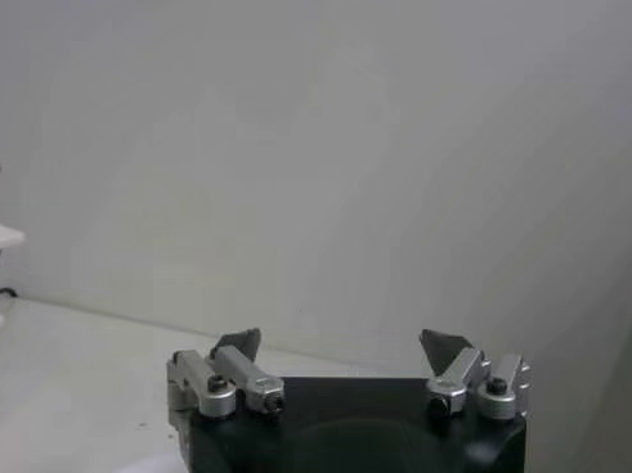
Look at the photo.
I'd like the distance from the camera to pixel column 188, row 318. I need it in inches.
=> Approx. 23.1 in
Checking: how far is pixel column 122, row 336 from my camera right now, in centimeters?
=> Approx. 55.5 cm
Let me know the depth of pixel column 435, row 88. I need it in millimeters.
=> Approx. 501 mm
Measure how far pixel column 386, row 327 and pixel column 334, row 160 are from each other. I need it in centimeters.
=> Approx. 23.6 cm
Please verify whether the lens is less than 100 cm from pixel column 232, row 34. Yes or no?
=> Yes
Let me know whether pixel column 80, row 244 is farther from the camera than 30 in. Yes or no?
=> No
